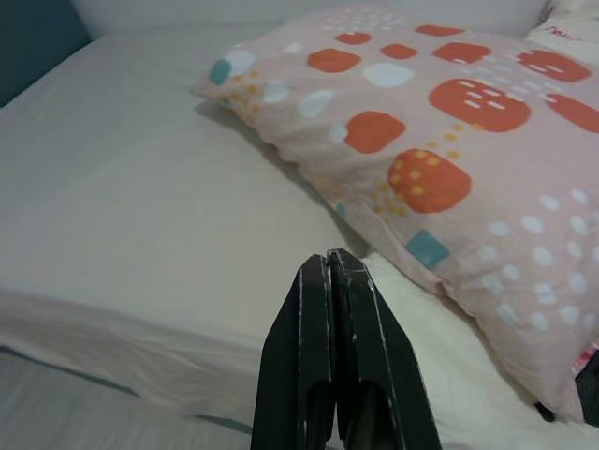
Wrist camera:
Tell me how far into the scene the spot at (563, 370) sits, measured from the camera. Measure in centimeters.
28.9 centimeters.
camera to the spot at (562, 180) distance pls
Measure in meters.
0.312 meters.
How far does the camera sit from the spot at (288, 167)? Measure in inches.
22.0 inches.
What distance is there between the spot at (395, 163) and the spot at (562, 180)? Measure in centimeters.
13.6 centimeters.
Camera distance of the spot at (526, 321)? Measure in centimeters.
29.0 centimeters.
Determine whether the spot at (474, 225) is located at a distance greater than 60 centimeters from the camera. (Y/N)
N.
